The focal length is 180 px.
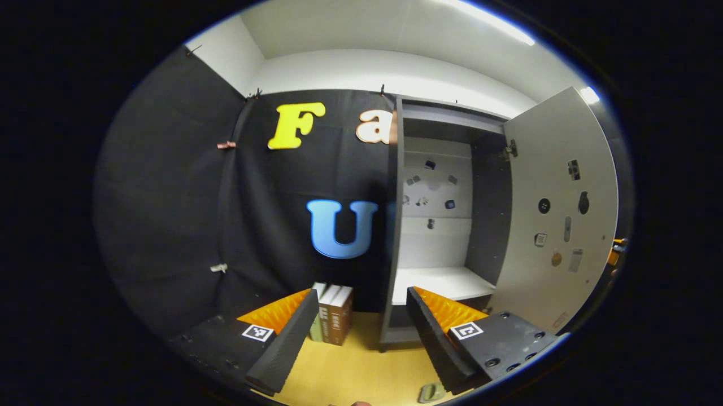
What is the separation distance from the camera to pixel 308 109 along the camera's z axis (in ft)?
2.723

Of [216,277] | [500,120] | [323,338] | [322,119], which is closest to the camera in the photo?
[500,120]

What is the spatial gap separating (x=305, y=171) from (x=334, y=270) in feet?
1.889

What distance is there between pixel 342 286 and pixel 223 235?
0.629 meters

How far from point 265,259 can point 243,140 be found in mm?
730

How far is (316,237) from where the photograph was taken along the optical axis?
0.836m

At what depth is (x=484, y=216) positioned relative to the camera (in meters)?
0.587

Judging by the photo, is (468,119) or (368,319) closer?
(468,119)

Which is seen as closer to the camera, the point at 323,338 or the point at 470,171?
the point at 323,338

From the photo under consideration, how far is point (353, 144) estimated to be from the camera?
0.857 m

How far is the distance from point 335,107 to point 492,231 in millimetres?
1004

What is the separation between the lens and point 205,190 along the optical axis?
587 millimetres

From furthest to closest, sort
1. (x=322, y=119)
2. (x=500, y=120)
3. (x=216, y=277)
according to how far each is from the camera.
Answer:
(x=322, y=119) > (x=216, y=277) > (x=500, y=120)

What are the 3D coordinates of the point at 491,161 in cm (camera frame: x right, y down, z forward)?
(49.2, -19.0, 53.3)

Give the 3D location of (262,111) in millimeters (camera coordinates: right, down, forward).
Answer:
(-569, -617, 799)

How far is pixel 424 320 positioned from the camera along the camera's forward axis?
90 mm

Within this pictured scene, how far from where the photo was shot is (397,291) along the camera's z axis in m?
0.488

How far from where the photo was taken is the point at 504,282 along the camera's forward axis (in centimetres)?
36.7

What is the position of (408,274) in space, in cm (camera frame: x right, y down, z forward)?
(18.0, 29.9, 63.0)

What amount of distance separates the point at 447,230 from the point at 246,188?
0.952m

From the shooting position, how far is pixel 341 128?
0.853m

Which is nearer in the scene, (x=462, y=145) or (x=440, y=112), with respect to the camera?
(x=440, y=112)

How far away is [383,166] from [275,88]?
3.023ft
